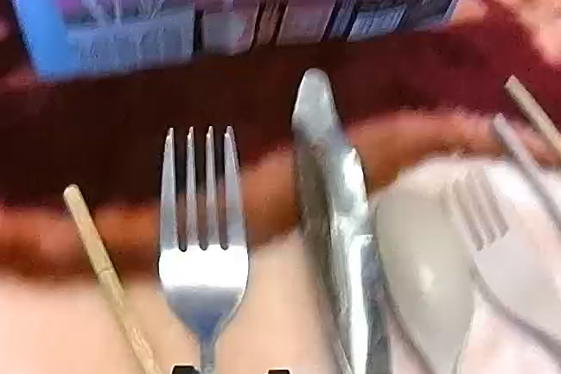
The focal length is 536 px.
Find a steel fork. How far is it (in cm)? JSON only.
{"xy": [203, 251], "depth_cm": 14.3}
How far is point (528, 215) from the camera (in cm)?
16.5
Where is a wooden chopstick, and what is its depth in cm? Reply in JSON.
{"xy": [111, 269], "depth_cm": 14.3}
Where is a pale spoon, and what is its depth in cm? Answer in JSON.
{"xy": [426, 286], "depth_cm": 14.3}
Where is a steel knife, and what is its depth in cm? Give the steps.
Pixel: (339, 208)
Edge pixels: (319, 280), (382, 267)
Apparent span = √((382 − 319)² + (280 − 267)²) = 64 px
True span ≈ 1.9 cm
Depth = focal length × true span / apparent span = 536 × 1.9 / 64 = 15.9 cm
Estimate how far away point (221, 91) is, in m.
0.173
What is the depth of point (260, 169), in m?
0.161
